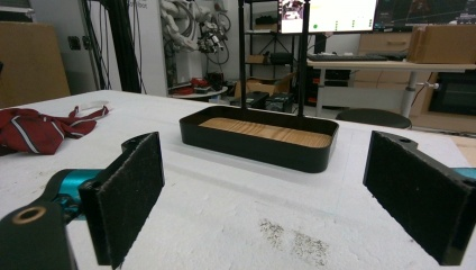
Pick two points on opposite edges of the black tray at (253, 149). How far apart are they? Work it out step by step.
Physical span ≈ 18.8 cm
Edges: (180, 126), (331, 148)
Span in pixels = sqrt((331 - 180)^2 + (148 - 126)^2) = 153 px
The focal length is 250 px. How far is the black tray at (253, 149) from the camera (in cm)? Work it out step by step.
Depth = focal length * physical span / span in pixels = 250 * 18.8 / 153 = 30.7 cm
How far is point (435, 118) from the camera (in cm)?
210.8
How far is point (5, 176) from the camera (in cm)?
25.9
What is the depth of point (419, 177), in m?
0.07
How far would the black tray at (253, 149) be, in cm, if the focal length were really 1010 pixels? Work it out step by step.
Depth = focal length * physical span / span in pixels = 1010 * 18.8 / 153 = 124.1 cm
